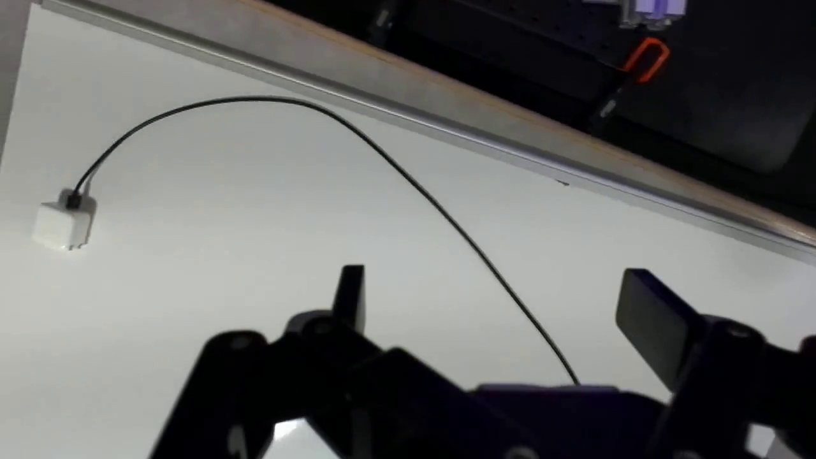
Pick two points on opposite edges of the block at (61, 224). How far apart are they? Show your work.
True size ≈ 4.8 cm
Edges: (57, 249), (65, 208)
Apparent size = sqrt((65 - 57)^2 + (249 - 208)^2) = 42 px
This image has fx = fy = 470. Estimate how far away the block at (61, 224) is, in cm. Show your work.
Distance = focal length * true size / apparent size = 470 * 4.8 / 42 = 53.7 cm
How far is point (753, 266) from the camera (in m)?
0.474
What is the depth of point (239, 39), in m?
0.501
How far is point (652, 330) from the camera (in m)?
0.139
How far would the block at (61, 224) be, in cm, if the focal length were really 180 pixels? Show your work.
Distance = focal length * true size / apparent size = 180 * 4.8 / 42 = 20.6 cm
